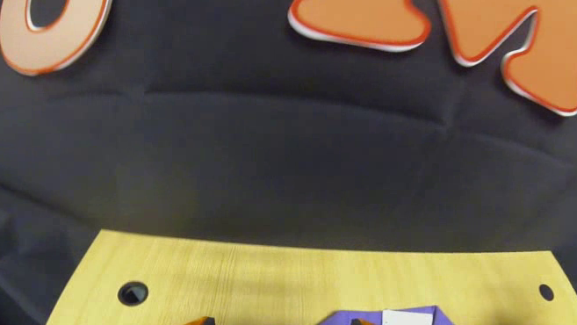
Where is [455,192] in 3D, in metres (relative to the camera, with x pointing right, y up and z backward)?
(0.258, -0.041, -0.379)

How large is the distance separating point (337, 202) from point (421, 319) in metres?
0.258

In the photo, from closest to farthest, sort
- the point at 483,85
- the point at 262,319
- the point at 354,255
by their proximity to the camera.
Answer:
1. the point at 483,85
2. the point at 262,319
3. the point at 354,255

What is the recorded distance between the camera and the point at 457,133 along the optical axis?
0.312 meters

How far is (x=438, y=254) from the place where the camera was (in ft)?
1.600

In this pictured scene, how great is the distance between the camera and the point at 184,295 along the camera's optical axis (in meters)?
0.381

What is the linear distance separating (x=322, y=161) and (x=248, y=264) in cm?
24.9

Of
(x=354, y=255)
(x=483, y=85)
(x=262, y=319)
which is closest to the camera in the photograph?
(x=483, y=85)

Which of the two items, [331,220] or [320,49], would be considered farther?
[331,220]

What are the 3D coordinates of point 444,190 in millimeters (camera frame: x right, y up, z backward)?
(235, -37, -377)

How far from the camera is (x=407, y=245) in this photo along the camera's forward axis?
469mm

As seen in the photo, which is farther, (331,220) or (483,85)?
(331,220)

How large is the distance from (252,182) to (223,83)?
165 millimetres

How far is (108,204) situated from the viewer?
440 millimetres

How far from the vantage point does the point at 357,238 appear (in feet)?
1.503

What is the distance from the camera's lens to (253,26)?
0.845 ft

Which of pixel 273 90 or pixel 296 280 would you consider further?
pixel 296 280

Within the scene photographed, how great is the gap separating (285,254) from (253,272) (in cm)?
7.3

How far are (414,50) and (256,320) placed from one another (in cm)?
44.9

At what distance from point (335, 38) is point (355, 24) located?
0.026 metres

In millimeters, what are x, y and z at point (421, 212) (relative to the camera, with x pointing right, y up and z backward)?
(215, -82, -409)

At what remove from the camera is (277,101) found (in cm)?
30.9

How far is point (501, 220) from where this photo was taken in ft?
1.352
